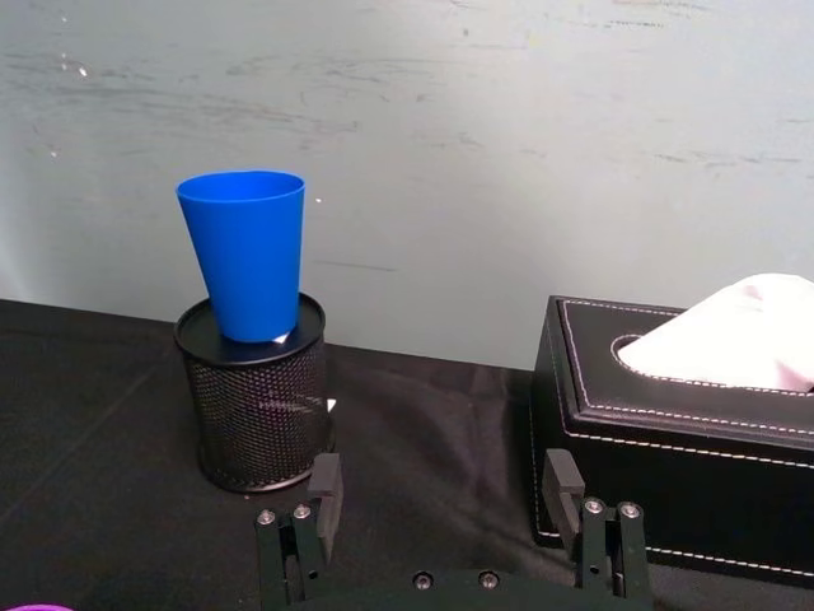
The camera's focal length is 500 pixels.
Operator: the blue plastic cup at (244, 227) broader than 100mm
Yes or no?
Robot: no
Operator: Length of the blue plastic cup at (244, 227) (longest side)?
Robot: About 94mm, I think.
